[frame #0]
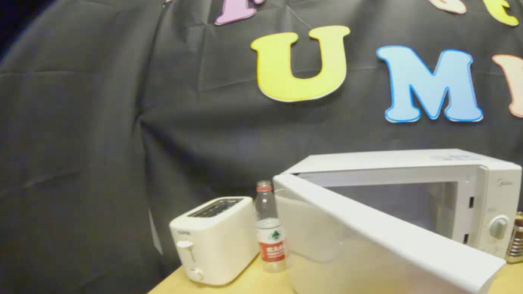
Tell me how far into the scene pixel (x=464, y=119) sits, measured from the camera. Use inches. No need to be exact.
23in

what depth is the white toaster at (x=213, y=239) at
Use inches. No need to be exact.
18in

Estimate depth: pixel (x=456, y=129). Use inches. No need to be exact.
23in

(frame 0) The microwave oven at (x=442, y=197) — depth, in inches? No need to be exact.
14in

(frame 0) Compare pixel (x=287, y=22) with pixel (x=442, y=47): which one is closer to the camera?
Pixel (x=442, y=47)

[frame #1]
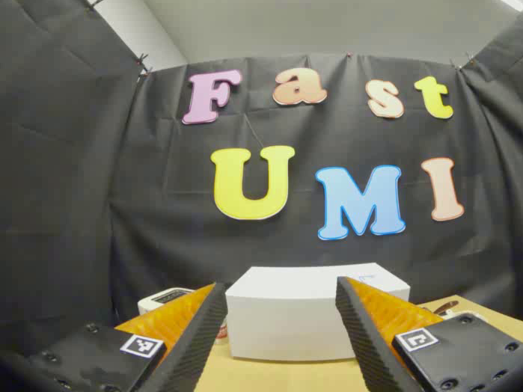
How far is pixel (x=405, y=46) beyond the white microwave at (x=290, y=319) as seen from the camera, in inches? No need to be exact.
54in

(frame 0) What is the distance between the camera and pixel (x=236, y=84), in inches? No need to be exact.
33in

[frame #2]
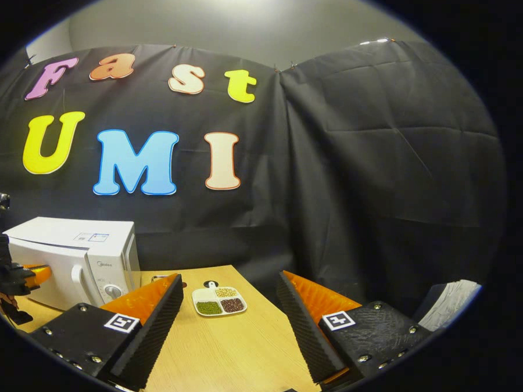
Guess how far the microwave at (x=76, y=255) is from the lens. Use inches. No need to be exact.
8in

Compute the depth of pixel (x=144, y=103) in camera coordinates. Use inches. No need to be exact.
23in

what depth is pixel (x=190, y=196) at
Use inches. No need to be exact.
28in

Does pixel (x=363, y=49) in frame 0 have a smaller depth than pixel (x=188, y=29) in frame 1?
Yes

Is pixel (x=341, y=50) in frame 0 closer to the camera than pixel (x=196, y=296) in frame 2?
No

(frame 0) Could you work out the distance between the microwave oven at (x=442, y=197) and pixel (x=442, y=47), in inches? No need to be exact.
26in

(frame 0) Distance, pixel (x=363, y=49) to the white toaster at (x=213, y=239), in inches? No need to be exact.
31in

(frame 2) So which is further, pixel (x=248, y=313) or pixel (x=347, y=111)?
Pixel (x=347, y=111)

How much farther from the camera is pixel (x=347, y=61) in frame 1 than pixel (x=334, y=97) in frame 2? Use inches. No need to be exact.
13in

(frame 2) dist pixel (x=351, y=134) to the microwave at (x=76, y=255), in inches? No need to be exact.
39in

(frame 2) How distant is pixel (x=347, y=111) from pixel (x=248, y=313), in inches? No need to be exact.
37in

